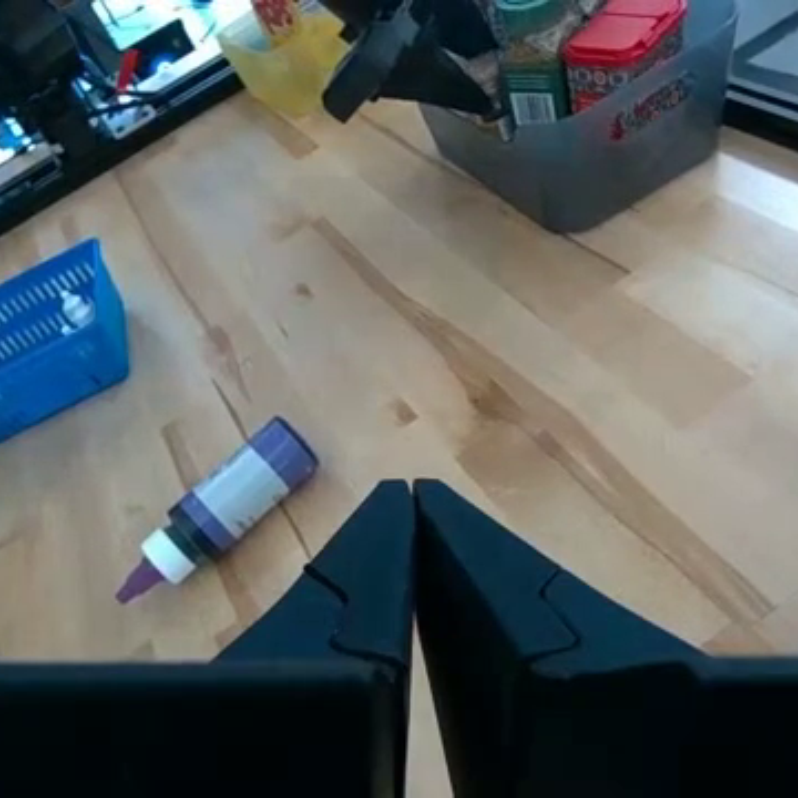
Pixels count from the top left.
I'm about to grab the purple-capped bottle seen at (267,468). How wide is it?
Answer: 3.4 cm.
